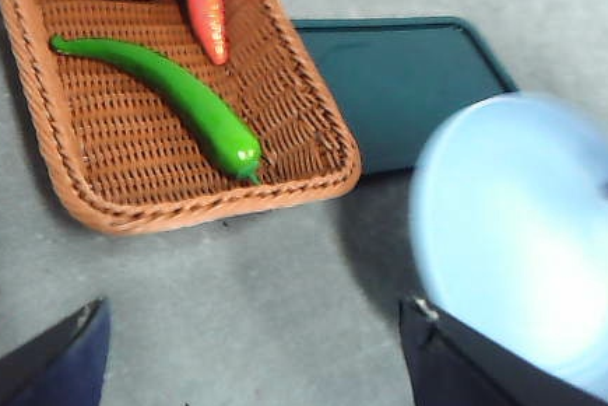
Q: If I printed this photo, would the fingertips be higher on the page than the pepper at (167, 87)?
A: no
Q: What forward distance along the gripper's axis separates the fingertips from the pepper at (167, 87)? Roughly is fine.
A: about 31cm
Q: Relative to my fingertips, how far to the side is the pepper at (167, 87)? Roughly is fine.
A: 6cm left
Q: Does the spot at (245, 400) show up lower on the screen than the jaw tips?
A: yes
